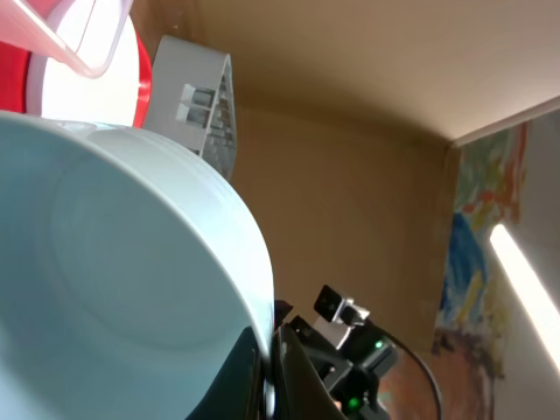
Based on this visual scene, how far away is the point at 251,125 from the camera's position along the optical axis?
113.8 cm

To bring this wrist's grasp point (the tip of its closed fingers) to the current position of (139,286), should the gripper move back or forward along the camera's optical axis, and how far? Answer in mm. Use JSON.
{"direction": "forward", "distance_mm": 43}

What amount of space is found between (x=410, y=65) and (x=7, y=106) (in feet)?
2.31

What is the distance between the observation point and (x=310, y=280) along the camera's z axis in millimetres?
1116

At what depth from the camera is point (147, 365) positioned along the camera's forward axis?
14.1 centimetres

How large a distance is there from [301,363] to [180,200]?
4.1 centimetres

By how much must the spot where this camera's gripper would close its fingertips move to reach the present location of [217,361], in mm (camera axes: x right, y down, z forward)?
(-19, 20, 39)

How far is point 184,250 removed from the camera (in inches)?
5.03

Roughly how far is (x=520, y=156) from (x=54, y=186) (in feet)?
8.73

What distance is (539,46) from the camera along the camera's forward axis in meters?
0.63

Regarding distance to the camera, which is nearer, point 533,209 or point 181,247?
point 181,247

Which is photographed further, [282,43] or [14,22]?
[282,43]

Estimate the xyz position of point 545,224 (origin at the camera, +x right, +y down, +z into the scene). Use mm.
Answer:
(1459, 80, 2095)

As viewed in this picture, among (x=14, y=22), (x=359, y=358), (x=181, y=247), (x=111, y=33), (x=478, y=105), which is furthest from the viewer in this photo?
(x=478, y=105)

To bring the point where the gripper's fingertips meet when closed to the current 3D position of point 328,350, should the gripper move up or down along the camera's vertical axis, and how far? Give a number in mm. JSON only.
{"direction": "down", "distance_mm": 133}

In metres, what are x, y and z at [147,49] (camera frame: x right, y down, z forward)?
(-0.181, -0.219, 0.511)

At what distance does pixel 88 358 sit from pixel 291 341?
3.88 inches

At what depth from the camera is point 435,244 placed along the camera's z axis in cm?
113.5

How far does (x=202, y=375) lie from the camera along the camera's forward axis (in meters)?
0.14

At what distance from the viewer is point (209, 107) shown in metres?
0.55

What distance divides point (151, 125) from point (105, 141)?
1.593 ft

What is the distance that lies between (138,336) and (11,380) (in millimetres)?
42

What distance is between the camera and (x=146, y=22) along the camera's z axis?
487 mm

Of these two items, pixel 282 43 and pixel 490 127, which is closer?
pixel 282 43

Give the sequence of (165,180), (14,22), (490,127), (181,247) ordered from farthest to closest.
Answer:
(490,127), (14,22), (181,247), (165,180)

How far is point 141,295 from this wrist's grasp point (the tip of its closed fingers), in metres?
0.07

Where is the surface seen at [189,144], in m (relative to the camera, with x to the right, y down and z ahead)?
(-0.129, -0.094, 0.536)
